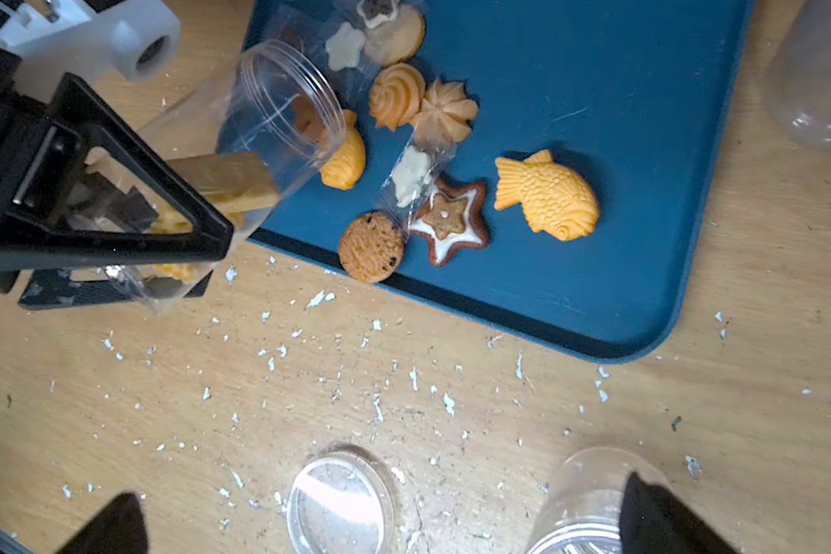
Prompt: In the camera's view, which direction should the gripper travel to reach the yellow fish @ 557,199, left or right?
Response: Right.

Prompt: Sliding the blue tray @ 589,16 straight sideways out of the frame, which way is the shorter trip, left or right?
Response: Right.

